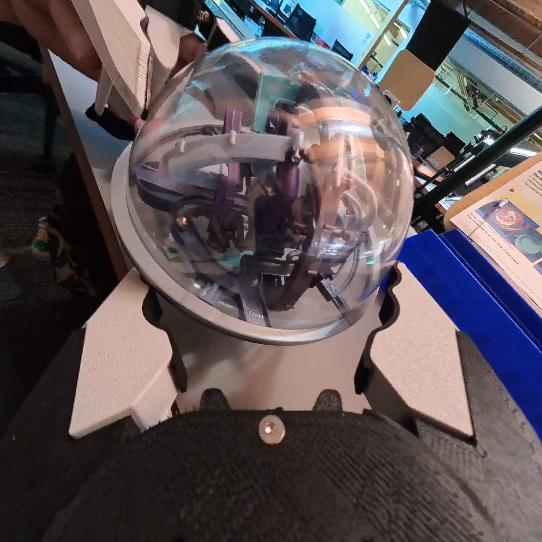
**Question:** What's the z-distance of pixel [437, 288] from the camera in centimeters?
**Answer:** 29.0

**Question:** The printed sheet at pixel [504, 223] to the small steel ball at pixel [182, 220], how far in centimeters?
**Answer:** 56.8

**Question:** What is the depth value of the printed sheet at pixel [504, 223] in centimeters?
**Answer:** 41.5

